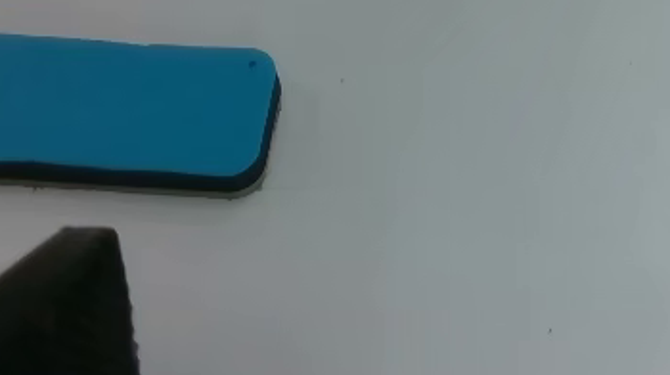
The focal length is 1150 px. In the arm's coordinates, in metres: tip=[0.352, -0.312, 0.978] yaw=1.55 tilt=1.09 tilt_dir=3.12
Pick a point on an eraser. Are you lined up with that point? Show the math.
Eraser: pixel (98, 113)
Going straight down, the gripper lands: below the picture
Offset right in the picture ≈ -0.137 m
Offset up in the picture ≈ 0.172 m
Picture right, in the arm's axes = (cos(yaw), sin(yaw)) = (cos(1.55), sin(1.55)) = (0.021, 1.000)
Picture up, in the arm's axes = (-sin(yaw), cos(yaw)) = (-1.000, 0.021)
Move = offset right * picture right + offset up * picture up = -0.137 * (0.021, 1.000) + 0.172 * (-1.000, 0.021) = (-0.175, -0.133) m
New position = tip + move = (0.352, -0.312) + (-0.175, -0.133) = (0.177, -0.445) m
Distance to move = sqrt((-0.175)^2 + (-0.133)^2) = 0.220 m
Lined up (within 0.02 m)? 0.220 >= 0.02, so no
